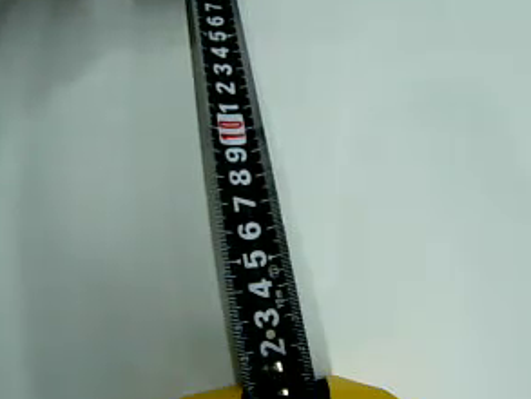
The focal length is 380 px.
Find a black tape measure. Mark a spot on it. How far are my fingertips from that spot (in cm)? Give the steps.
Where the fingertips would meet: at (297, 367), depth ≈ 12.5 cm
Black tape measure: at (263, 305), depth ≈ 11.4 cm
Forward = object depth − fingertip depth = 11.4 − 12.5 = -1.1 cm
Right of the fingertips ≈ -1.1 cm
Down from the fingertips ≈ -2.7 cm
Total distance = √(forward² + right² + down²) = √((-1.1)² + (-1.1)² + (-2.7)²) = 3.1 cm
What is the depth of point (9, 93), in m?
0.164
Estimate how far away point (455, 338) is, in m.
0.130
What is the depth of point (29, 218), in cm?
14.4
